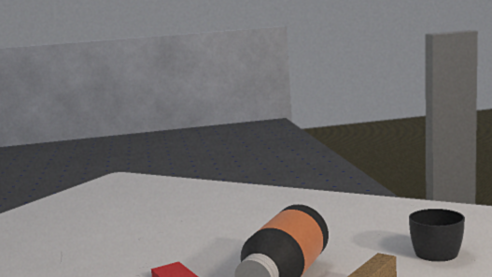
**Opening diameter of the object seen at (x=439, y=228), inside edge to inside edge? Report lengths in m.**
0.043 meters

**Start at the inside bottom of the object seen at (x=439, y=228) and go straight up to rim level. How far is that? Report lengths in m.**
0.027 meters

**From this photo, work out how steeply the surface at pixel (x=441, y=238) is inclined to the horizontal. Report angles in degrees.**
85°

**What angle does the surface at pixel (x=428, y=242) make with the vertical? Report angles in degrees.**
8°

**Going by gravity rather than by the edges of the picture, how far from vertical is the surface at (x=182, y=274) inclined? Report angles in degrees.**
90°

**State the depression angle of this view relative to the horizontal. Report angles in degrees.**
12°

